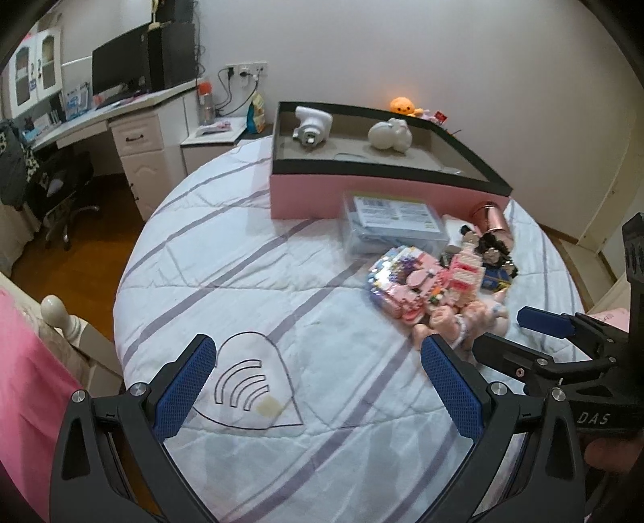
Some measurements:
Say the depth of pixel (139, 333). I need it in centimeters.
13.2 cm.
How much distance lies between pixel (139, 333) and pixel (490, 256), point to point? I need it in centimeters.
29.2 cm.
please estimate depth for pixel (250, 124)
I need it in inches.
44.2 in.
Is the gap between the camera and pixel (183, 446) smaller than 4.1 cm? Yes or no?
No.
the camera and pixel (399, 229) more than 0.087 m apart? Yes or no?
Yes.
